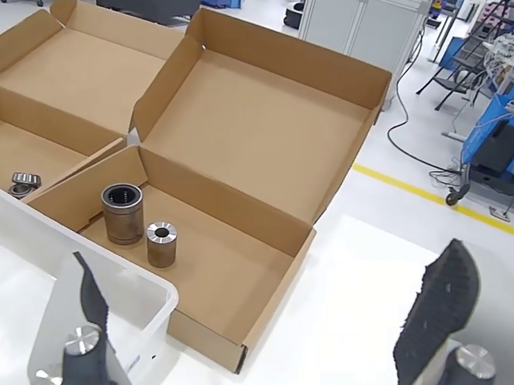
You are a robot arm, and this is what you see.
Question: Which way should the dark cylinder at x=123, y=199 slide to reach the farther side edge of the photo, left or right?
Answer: right

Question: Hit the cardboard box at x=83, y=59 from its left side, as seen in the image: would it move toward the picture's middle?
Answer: yes

